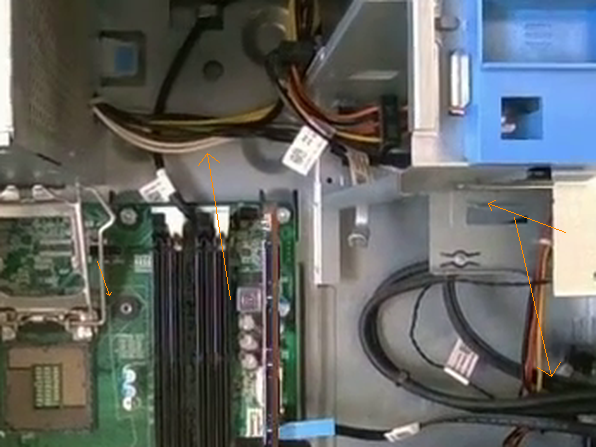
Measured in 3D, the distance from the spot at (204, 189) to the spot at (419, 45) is 6.7 inches.
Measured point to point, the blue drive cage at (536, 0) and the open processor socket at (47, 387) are 10.0 inches apart.
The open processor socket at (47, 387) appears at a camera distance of 12.1 inches.
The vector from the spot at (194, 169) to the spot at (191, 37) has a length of 2.5 inches.
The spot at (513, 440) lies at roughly 13.1 inches from the camera.
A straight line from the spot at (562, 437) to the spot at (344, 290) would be 5.1 inches long.
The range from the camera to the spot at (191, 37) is 12.9 inches.
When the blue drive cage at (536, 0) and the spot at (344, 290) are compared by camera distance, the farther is the spot at (344, 290).
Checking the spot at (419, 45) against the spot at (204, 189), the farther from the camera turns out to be the spot at (204, 189).
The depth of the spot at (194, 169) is 12.9 inches.
